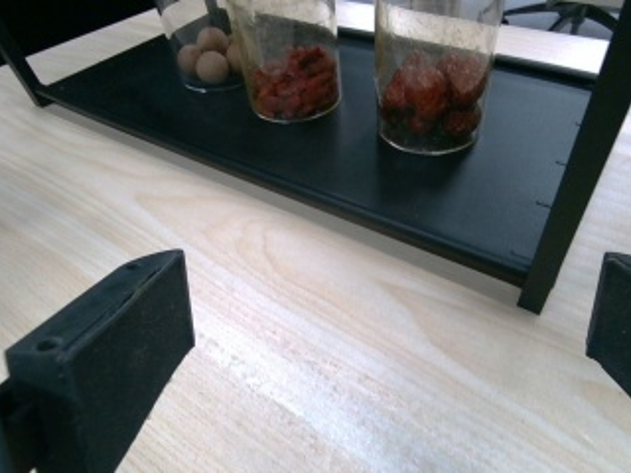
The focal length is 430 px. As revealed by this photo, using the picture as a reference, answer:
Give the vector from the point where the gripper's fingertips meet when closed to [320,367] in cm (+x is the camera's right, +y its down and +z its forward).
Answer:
(-1.5, 4.5, 5.8)

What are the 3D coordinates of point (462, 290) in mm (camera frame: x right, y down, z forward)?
(66, 24, 187)

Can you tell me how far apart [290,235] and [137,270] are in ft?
0.468

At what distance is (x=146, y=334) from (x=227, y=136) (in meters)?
0.223

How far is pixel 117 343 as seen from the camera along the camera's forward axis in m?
0.070

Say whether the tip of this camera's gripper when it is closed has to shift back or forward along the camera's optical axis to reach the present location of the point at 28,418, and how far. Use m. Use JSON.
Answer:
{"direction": "back", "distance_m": 0.052}

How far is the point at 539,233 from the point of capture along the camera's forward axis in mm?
193

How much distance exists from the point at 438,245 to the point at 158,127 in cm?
21.2

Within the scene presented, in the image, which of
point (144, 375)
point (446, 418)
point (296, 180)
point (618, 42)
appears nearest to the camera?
point (144, 375)

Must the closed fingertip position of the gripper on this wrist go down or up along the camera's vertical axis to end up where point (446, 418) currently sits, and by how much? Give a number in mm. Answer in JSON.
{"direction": "down", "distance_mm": 59}

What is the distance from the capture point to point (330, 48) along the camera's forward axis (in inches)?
10.55

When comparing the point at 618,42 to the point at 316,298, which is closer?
the point at 618,42

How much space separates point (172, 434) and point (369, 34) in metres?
0.335

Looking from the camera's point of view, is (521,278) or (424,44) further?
(424,44)

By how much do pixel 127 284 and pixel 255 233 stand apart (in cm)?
15.0

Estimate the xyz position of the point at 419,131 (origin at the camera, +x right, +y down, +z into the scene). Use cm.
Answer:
(5.8, -5.9, 23.6)

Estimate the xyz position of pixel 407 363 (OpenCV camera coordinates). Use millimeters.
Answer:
(36, 50, 166)

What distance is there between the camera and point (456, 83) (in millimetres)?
217

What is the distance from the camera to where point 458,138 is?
240 mm

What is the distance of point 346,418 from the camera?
15.4 centimetres

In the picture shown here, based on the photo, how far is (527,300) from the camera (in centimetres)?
17.2

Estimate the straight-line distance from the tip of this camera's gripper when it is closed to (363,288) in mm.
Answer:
85

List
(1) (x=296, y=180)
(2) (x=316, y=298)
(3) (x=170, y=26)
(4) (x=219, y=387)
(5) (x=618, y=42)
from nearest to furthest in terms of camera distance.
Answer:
(5) (x=618, y=42) → (4) (x=219, y=387) → (2) (x=316, y=298) → (1) (x=296, y=180) → (3) (x=170, y=26)

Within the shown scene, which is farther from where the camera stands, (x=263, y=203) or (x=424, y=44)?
(x=263, y=203)

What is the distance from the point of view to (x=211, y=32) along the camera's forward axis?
0.982 feet

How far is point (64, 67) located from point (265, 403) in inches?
15.57

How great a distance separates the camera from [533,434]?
0.465 feet
